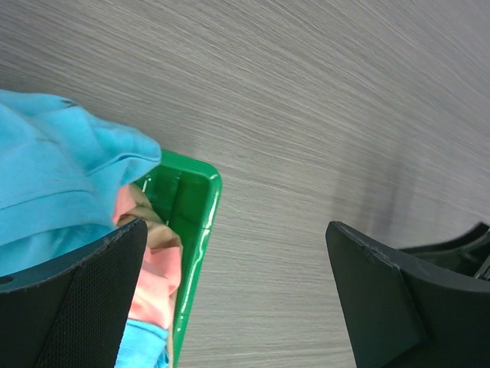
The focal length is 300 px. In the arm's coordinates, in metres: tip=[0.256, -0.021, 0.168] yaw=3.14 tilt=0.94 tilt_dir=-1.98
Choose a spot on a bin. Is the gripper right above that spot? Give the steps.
Bin: at (182, 188)
Where the gripper would land: (164, 199)
Offset right in the image ≈ 0.014 m
Offset up in the image ≈ 0.011 m
Image right, in the arm's axes = (cos(yaw), sin(yaw)) = (cos(3.14), sin(3.14)) = (-1.000, 0.002)
Image up, in the arm's axes = (-sin(yaw), cos(yaw)) = (-0.002, -1.000)
Move = offset right × image right + offset up × image up = 0.014 × (-1.000, 0.002) + 0.011 × (-0.002, -1.000) = (-0.014, -0.011) m
Goal = tip + move = (0.256, -0.021) + (-0.014, -0.011) = (0.242, -0.032) m
Length of the move = √((-0.014)² + (-0.011)²) = 0.018 m
Lined up (within 0.02 m)? 0.018 < 0.02, so yes
